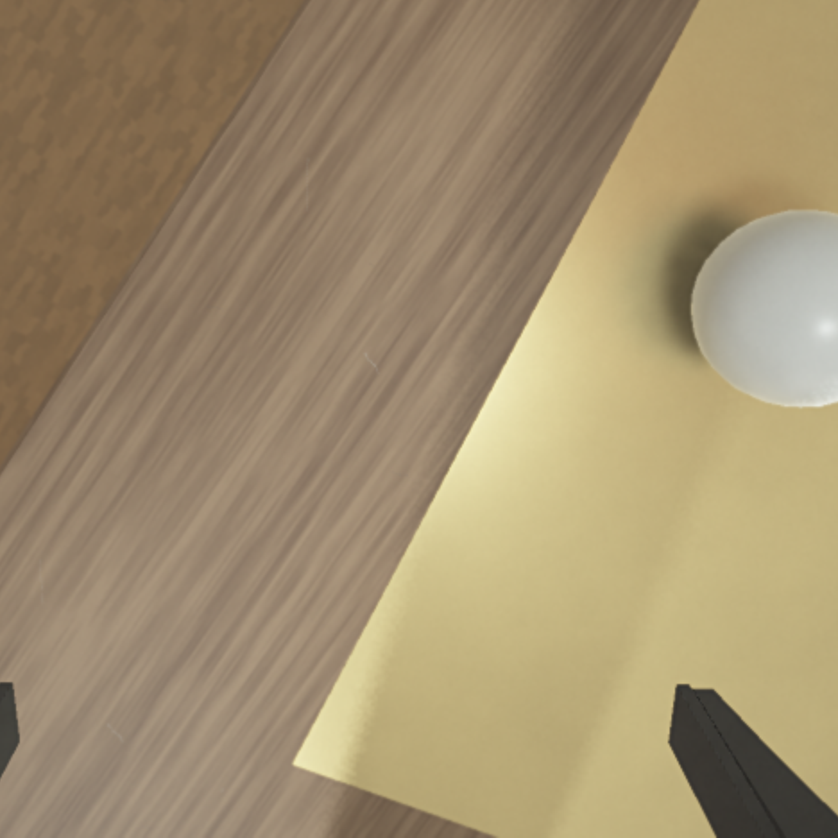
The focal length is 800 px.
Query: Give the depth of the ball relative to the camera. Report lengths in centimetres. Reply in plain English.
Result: The image puts the ball at a depth of 24.7 cm.
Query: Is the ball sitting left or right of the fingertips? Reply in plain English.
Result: To line up with the ball, the gripper must shift right.
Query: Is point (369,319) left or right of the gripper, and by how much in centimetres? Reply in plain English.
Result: The arm's lateral step to align the jaws with point (369,319) is 0.8 cm to the right.
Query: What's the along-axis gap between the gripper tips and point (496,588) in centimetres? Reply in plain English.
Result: Along where the gripper points, the separation between its tips and point (496,588) is 17.3 cm.
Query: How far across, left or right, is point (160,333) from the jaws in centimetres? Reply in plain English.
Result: The TCP must translate sideways to align with point (160,333), by 6.6 cm to the left.
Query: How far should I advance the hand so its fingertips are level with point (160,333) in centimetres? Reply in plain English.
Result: Along where the gripper points, the separation between its tips and point (160,333) is 16.7 cm.
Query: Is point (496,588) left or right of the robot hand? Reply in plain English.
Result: Aligning the TCP with point (496,588) requires a shift to the right.
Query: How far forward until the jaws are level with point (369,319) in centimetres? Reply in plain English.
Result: The forward offset of point (369,319) from the gripper's fingertips along the approach axis is 17.6 cm.
